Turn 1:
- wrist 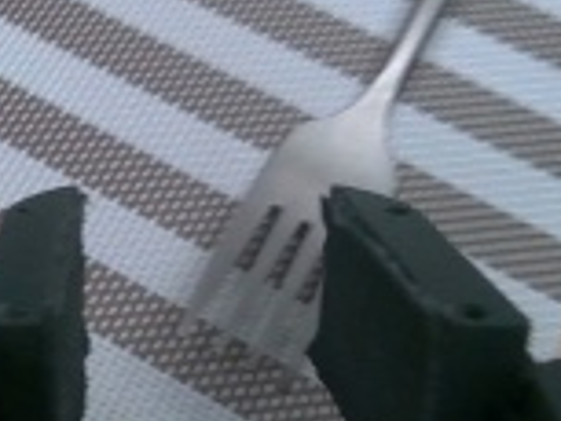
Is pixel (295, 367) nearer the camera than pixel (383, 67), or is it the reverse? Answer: pixel (295, 367)
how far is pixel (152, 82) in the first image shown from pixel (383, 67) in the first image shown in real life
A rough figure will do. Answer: 2in
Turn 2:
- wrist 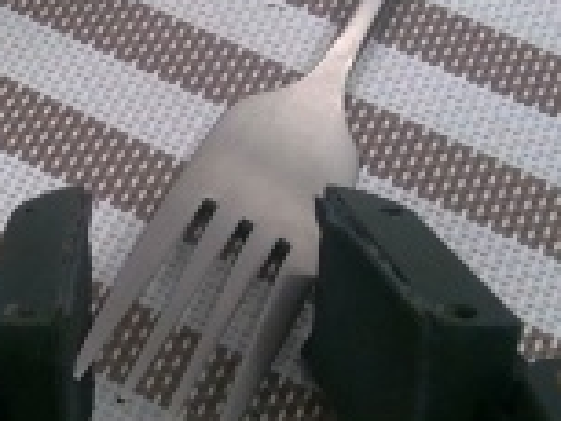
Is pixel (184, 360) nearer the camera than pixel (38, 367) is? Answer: no
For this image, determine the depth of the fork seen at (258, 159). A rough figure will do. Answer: 4in
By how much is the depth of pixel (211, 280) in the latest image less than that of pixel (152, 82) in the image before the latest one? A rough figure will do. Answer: 2in
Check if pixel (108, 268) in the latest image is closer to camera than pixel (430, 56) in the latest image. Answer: yes
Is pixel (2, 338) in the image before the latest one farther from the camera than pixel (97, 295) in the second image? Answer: no
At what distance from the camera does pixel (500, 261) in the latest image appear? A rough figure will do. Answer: 5in
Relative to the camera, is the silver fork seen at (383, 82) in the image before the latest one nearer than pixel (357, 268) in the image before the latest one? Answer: no
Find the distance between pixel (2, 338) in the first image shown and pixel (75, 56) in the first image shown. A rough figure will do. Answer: 4in
